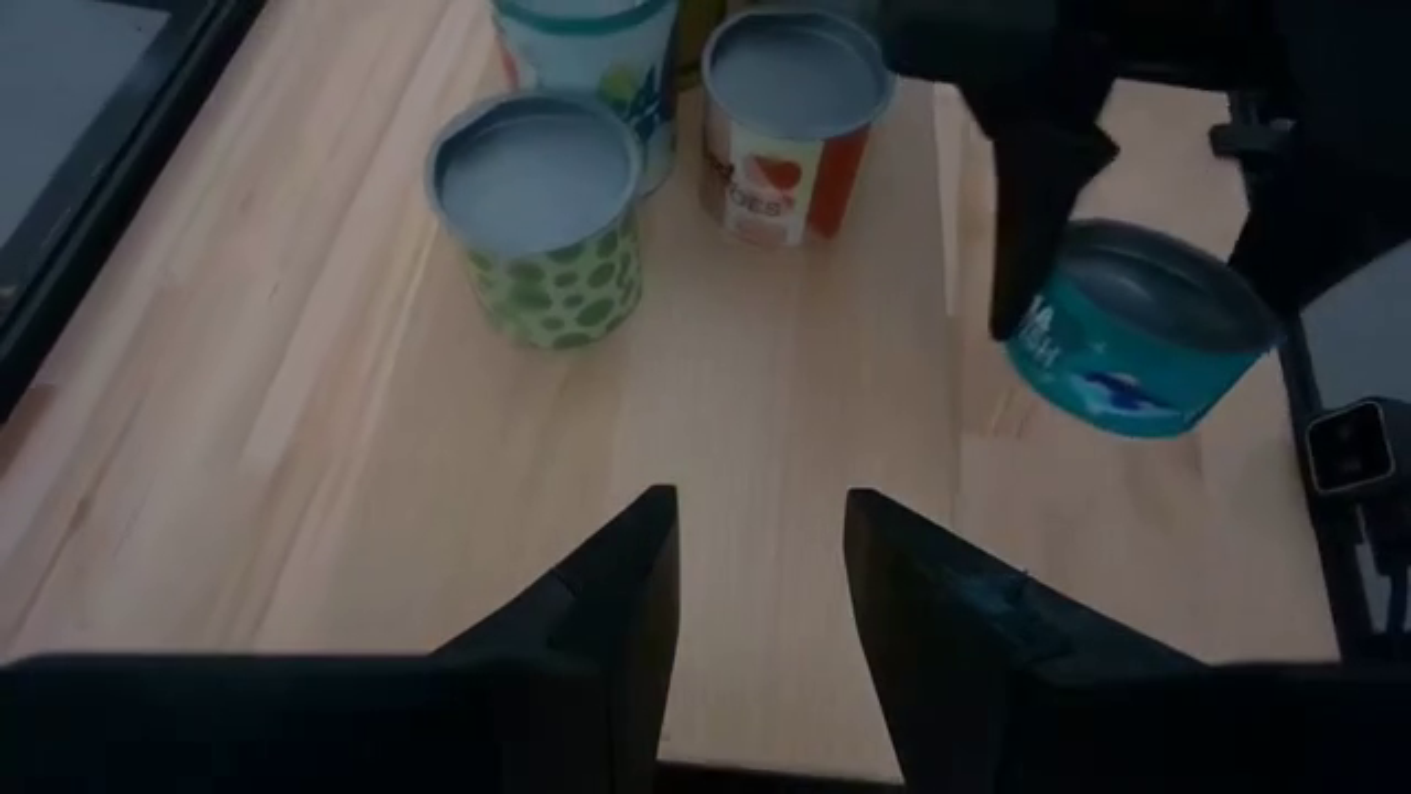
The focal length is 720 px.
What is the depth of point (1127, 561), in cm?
38.0
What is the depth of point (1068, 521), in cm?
38.8
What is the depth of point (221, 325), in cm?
41.9
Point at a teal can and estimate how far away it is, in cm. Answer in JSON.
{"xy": [1138, 327], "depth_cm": 20.0}
